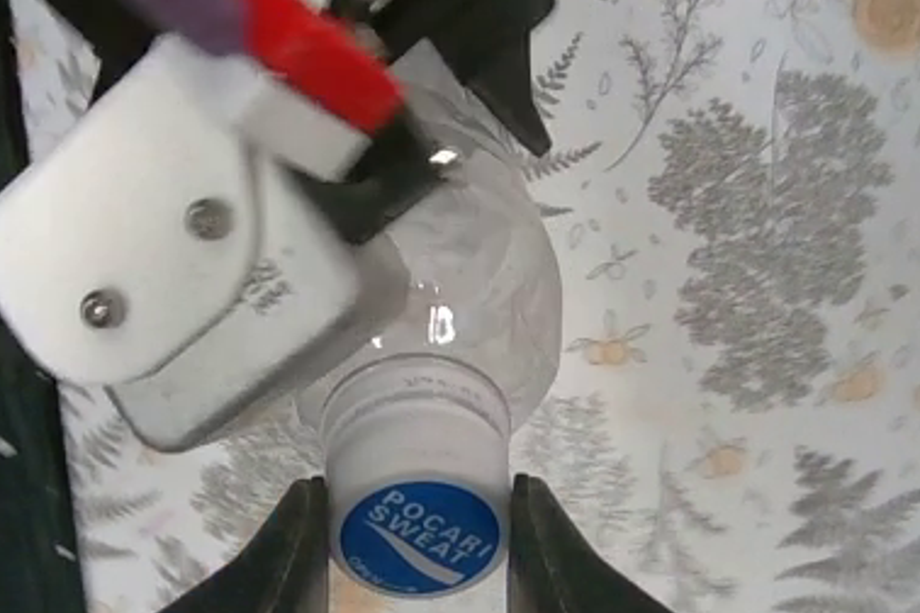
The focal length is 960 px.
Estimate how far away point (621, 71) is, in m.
0.370
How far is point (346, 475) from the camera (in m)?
0.129
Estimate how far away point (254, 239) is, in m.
0.122
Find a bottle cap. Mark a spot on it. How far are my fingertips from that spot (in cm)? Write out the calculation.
Where the fingertips would meet: pixel (425, 501), depth: about 14.9 cm
Bottle cap: pixel (414, 426), depth: about 13.1 cm
Forward = object depth - fingertip depth = 13.1 - 14.9 = -1.8 cm
Right of the fingertips: about -0.1 cm
Down from the fingertips: about -1.2 cm
Straight-line distance = sqrt(forward^2 + right^2 + down^2) = sqrt((-1.8)^2 + (-0.1)^2 + (-1.2)^2) = 2.2 cm
